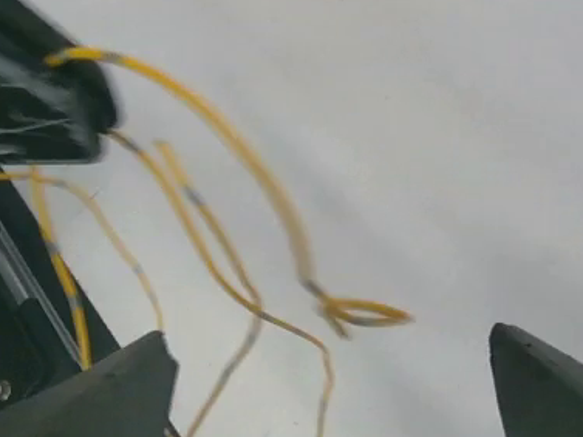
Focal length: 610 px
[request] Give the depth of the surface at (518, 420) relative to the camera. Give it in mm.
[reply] Somewhere near 124 millimeters.
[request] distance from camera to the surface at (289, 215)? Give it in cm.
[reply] The surface at (289, 215) sits about 37.9 centimeters away.
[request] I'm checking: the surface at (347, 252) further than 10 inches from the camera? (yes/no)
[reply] yes
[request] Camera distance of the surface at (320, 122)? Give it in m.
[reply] Estimated at 0.390 meters.
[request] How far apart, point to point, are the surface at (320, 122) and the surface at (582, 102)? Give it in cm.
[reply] Approximately 15.5 centimeters.
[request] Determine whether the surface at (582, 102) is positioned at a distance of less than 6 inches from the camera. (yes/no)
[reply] no
